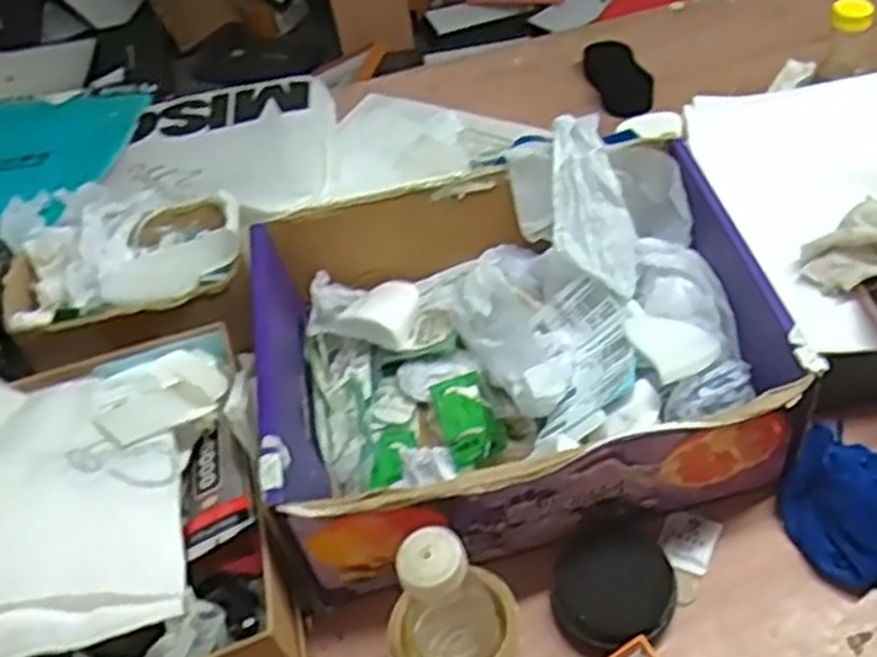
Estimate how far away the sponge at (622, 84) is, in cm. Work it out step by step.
Opposite edges: (617, 41), (617, 118)
Actual size ≈ 9.9 cm
Apparent size = 118 - 41 = 77 px
Focal length ≈ 920 px
Distance from the camera = focal length · actual size / apparent size = 920 · 9.9 / 77 = 118.3 cm
